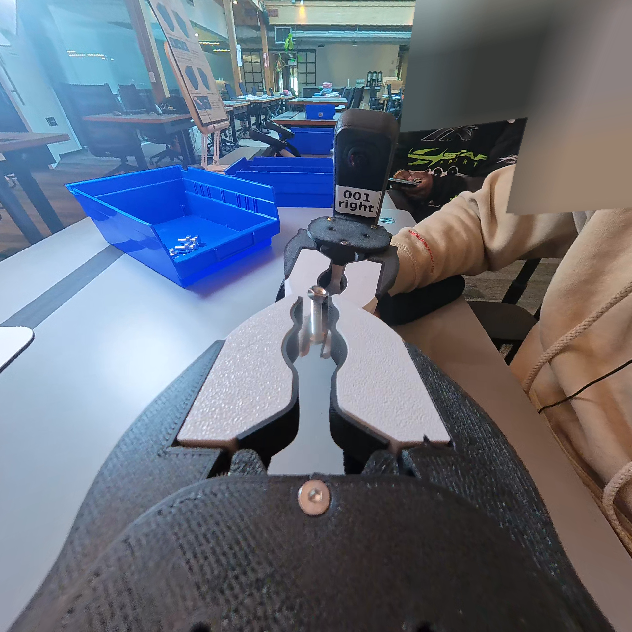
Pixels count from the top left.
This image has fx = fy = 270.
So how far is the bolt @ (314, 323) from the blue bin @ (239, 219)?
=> about 451 millimetres
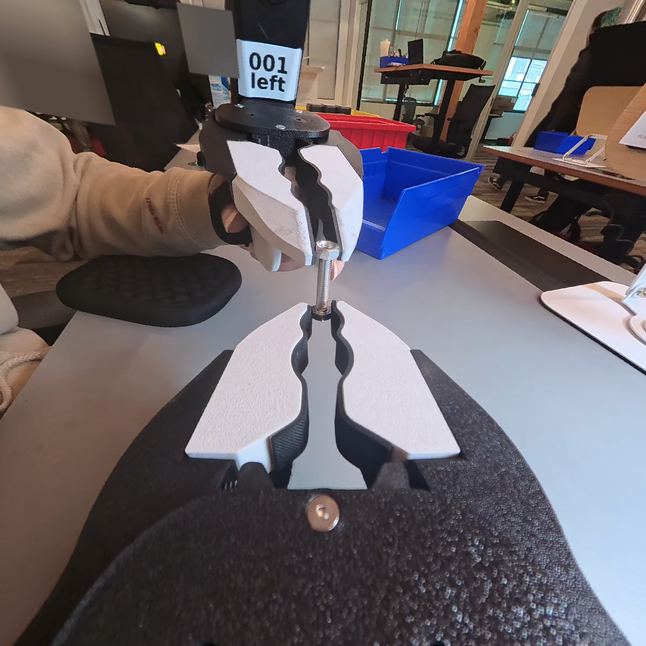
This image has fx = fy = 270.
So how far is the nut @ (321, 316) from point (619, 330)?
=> about 374 millimetres
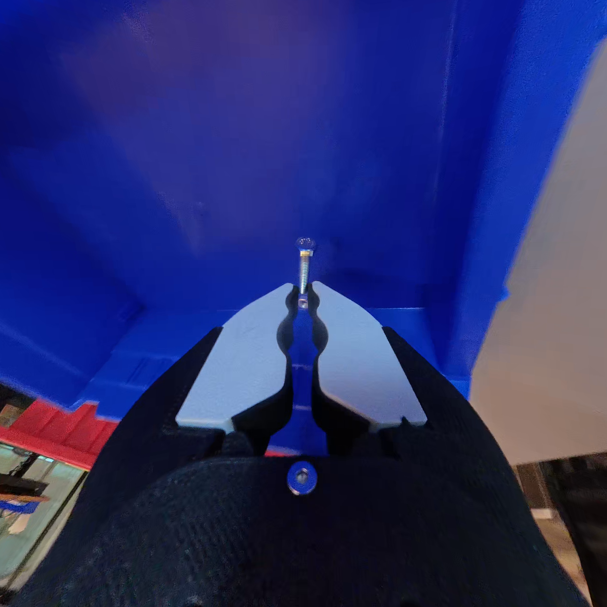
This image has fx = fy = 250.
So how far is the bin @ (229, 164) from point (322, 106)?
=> about 54 millimetres
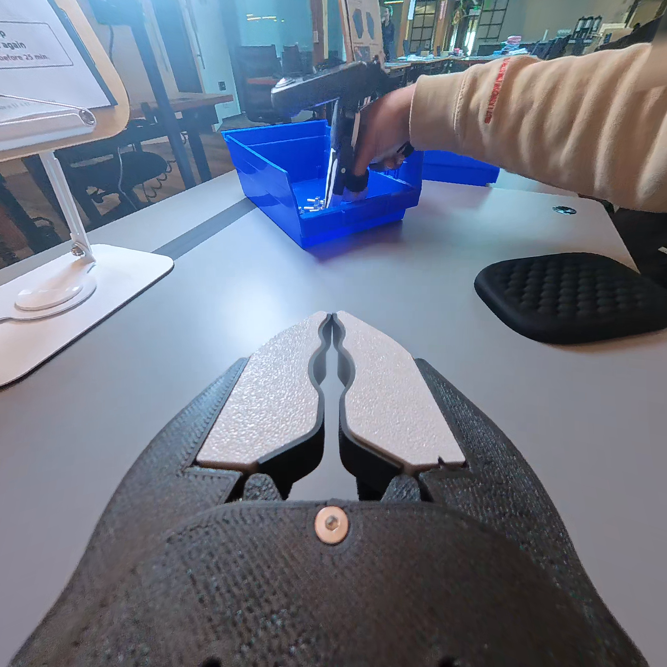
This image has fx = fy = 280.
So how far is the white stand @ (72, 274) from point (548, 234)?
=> about 651 millimetres
